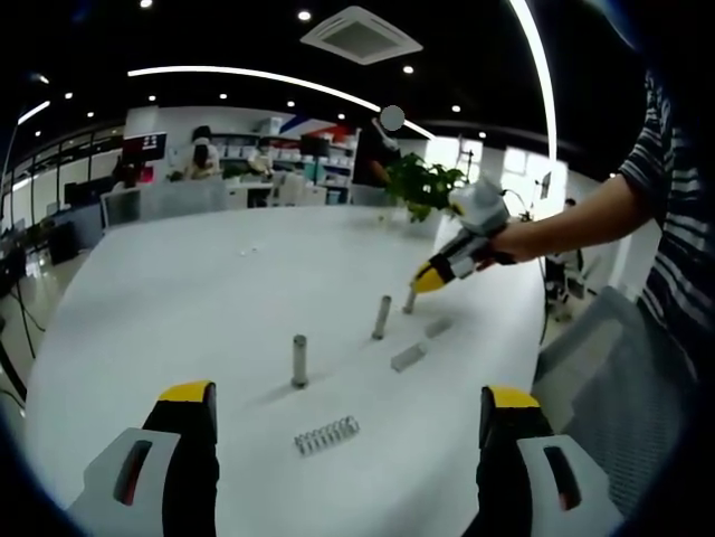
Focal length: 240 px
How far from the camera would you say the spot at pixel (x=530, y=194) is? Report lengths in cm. ~360.7 cm
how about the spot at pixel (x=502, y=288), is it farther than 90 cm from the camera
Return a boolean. false
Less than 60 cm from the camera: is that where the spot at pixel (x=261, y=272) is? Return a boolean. true
